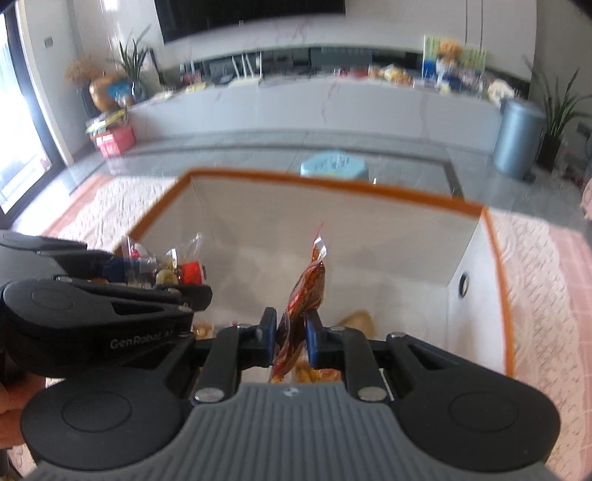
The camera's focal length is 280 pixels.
What's the camera depth reading for the spot at pixel (120, 44)? Use a full sentence. Answer: The camera is separated from the spot at pixel (120, 44) by 133 cm.
I'm trying to figure out if the spot at pixel (265, 61) or the spot at pixel (180, 238) is closer to the camera. Which? Use a full sentence. Answer: From the camera's viewpoint, the closer of the spot at pixel (265, 61) and the spot at pixel (180, 238) is the spot at pixel (180, 238).
What's the camera's distance to the spot at pixel (280, 174)? Use a full sentence. Answer: The distance from the camera to the spot at pixel (280, 174) is 24 cm.
